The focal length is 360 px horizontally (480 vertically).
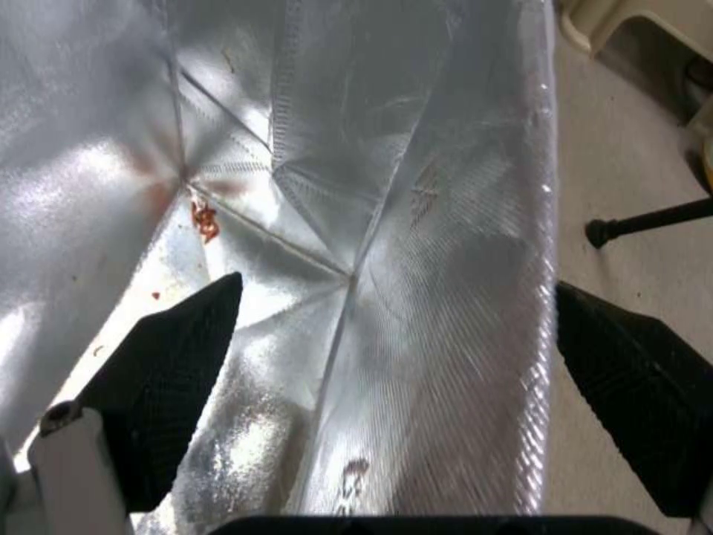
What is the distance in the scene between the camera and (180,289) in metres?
0.31

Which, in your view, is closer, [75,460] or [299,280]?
[75,460]

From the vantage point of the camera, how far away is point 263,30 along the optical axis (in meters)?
0.22

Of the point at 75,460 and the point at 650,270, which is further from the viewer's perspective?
the point at 650,270

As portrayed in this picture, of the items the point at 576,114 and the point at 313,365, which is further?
the point at 576,114

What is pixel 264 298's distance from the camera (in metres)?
0.33

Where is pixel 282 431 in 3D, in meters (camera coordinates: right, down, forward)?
(-0.060, 0.096, 0.287)

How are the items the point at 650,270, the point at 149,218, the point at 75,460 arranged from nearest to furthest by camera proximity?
the point at 75,460
the point at 149,218
the point at 650,270

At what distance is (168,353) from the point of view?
0.07 m

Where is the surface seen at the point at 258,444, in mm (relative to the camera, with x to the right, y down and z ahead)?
(-77, 101, 278)

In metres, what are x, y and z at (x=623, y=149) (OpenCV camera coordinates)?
(0.418, -0.142, 0.560)

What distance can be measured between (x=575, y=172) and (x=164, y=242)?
0.52m

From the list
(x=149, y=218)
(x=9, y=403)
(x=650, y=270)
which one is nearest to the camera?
(x=9, y=403)

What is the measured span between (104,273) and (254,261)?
0.400ft

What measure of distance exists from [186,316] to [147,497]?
2.9cm

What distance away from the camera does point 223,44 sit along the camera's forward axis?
23.9cm

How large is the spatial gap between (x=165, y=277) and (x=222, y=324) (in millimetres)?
251

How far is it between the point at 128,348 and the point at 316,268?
0.906 feet

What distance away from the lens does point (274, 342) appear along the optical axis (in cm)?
31.2

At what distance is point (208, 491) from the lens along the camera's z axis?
0.26 metres

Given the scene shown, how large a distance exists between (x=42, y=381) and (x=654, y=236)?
689 mm

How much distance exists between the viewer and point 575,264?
436 millimetres

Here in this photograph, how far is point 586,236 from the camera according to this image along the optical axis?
0.46 meters
